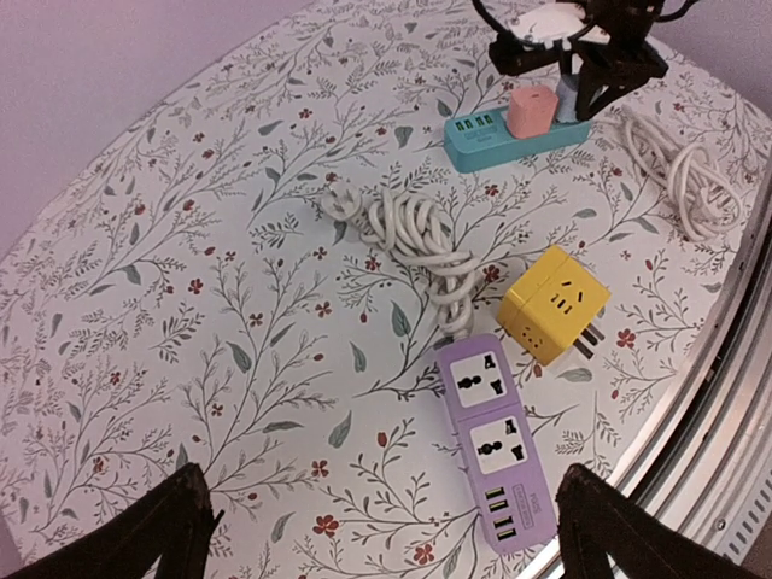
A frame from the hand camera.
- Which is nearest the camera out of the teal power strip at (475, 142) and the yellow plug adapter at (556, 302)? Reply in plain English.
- The yellow plug adapter sits closer.
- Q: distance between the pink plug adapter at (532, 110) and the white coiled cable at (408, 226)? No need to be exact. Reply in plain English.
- They're about 16 cm apart.
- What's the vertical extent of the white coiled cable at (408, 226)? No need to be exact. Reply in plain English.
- It's 5 cm tall.
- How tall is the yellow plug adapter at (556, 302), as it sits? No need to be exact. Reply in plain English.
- Its top is 6 cm up.
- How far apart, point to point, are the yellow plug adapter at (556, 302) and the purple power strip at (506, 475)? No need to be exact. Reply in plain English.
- Looks like 12 cm.
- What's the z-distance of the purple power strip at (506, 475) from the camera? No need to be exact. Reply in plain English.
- 25 cm from the camera.
